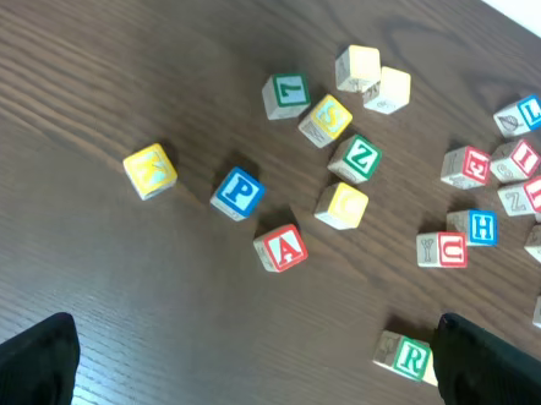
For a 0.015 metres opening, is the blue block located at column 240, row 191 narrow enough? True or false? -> false
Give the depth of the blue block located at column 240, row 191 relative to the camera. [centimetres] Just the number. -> 31.2
